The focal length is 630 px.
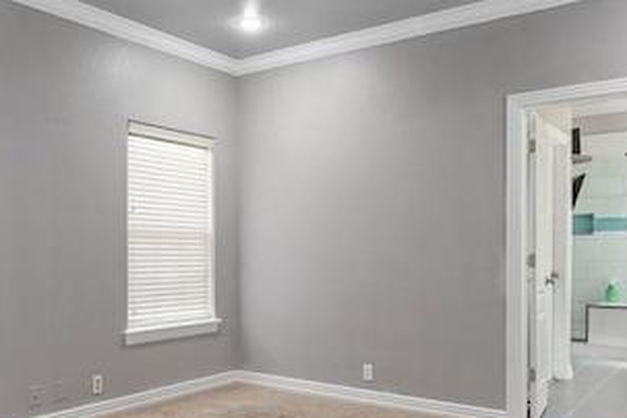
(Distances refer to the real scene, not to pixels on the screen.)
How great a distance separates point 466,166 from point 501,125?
35 cm

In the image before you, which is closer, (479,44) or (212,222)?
(479,44)

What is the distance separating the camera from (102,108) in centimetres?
446

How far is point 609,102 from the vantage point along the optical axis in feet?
13.7

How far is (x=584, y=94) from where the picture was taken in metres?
4.09

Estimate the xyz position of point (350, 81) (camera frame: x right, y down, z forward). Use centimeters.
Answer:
(28, -98, 506)

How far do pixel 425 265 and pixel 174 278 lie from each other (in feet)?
6.45

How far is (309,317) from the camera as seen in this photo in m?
5.15

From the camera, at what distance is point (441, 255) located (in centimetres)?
457

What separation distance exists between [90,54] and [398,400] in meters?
3.32

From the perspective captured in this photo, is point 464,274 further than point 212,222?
No

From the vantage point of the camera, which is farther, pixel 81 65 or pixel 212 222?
pixel 212 222

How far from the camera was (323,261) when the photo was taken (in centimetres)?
510

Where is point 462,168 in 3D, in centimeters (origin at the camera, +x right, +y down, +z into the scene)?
(103, -27, 452)

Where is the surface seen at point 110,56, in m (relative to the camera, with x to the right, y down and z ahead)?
(-1.46, -1.08, 4.55)

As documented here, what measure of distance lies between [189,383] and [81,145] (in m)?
2.06

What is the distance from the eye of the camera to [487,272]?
4376 millimetres

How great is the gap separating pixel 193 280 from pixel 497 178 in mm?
2505

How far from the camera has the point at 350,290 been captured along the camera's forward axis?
4.96 metres

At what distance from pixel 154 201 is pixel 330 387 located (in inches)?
79.8

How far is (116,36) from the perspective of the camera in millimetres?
4588
